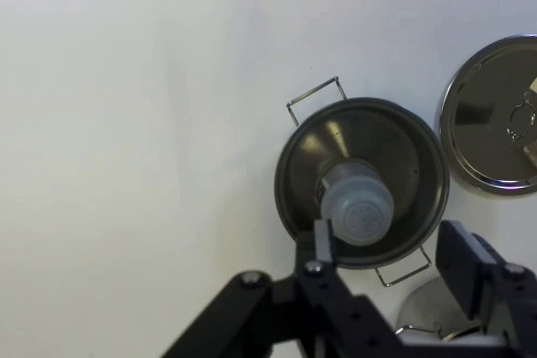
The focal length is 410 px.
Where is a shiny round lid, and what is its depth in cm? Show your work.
Position in the image: (522, 101)
Edge pixels: (520, 36), (520, 194)
Apparent size = 194 - 36 = 158 px
True size ≈ 9.7 cm
Depth = focal length * true size / apparent size = 410 * 9.7 / 158 = 25.2 cm
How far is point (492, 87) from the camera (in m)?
0.25
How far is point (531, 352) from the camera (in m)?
0.09
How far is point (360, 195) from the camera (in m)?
0.19
